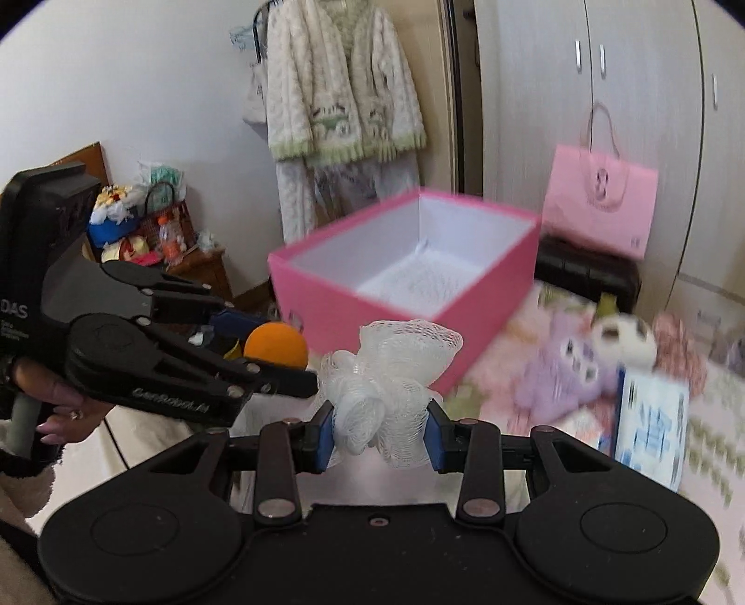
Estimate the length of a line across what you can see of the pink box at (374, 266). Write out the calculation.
Physical span ~ 26.8 cm
Endpoints: (298, 242), (513, 311)
Apparent span = sqrt((513 - 298)**2 + (311 - 242)**2) = 226 px
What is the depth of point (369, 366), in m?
0.15
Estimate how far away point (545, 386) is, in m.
0.28
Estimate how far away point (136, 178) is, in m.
1.00
